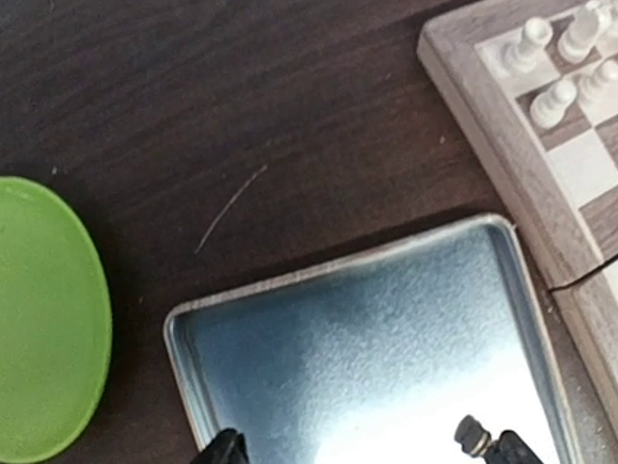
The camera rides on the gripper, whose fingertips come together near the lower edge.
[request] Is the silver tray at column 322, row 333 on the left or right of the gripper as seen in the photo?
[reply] Left.
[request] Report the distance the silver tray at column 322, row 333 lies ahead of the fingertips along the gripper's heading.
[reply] About 11.1 centimetres.
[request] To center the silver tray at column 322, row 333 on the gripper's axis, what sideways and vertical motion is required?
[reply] 2.1 centimetres left, 5.9 centimetres down.
